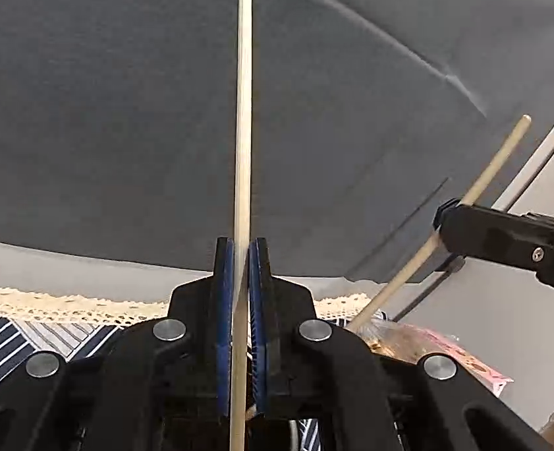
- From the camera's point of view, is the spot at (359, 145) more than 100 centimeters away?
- no
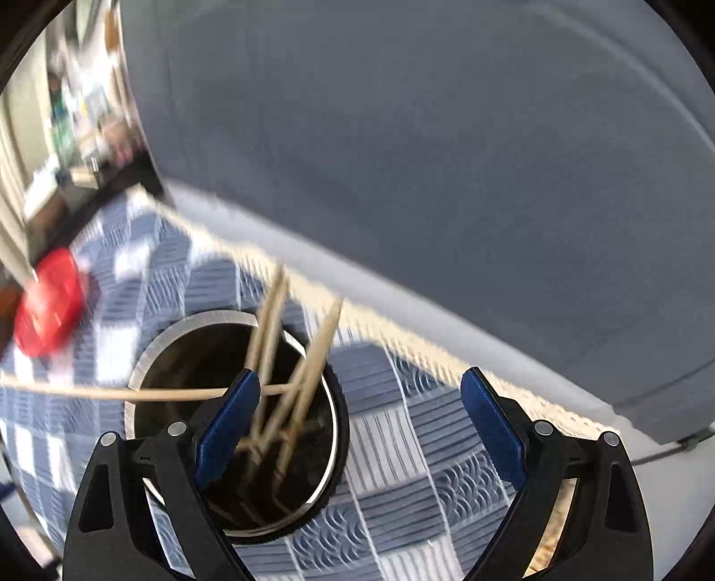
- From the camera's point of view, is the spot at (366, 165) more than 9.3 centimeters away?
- yes
